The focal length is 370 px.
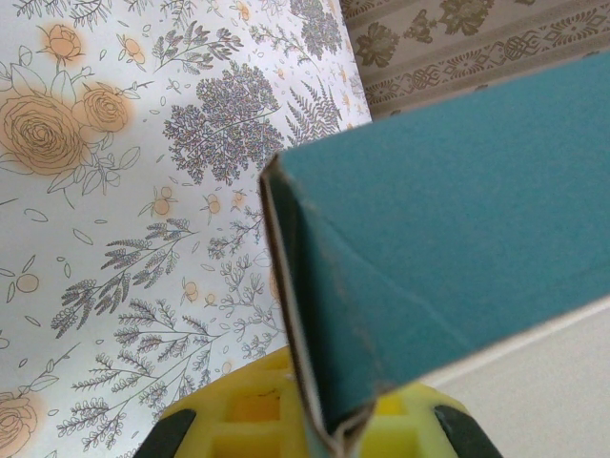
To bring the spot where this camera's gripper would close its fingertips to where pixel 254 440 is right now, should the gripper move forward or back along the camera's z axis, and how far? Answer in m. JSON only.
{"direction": "back", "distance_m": 0.035}

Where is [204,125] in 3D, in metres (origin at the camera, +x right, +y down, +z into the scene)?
(-0.082, -0.082, 0.291)

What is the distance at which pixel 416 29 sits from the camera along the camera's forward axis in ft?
1.847

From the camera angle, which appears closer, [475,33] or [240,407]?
[240,407]

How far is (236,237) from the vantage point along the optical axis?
0.307 m

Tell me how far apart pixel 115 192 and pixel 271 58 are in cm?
23.1

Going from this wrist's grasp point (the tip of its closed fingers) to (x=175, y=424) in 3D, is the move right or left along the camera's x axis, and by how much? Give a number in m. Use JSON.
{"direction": "left", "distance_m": 0.023}

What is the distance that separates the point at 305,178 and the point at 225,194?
256 millimetres

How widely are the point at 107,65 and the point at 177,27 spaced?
7.7 cm

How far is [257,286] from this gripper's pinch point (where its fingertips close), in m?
0.233

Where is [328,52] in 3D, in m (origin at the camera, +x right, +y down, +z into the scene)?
(0.027, -0.235, 0.493)

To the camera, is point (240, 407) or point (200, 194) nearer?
point (240, 407)

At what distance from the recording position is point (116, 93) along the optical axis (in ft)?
0.760

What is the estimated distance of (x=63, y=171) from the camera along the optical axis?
0.200 m

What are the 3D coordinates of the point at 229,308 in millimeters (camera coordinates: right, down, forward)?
(-62, 62, 291)

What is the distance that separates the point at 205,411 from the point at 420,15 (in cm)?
63.2

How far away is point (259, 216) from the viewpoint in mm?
335

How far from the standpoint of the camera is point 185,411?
6.3 centimetres

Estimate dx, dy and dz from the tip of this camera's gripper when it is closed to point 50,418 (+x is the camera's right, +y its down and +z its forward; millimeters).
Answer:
(-129, 59, 89)

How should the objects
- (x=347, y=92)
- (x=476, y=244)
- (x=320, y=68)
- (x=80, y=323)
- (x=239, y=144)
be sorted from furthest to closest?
(x=347, y=92)
(x=320, y=68)
(x=239, y=144)
(x=80, y=323)
(x=476, y=244)

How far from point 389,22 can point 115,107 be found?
0.493m

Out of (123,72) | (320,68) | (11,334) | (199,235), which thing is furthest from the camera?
(320,68)

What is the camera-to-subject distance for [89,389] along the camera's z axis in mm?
198

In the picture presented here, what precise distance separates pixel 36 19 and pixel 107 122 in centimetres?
5.9

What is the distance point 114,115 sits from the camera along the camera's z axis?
0.229 m

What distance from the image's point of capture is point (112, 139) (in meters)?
0.226

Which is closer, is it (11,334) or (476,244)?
(476,244)
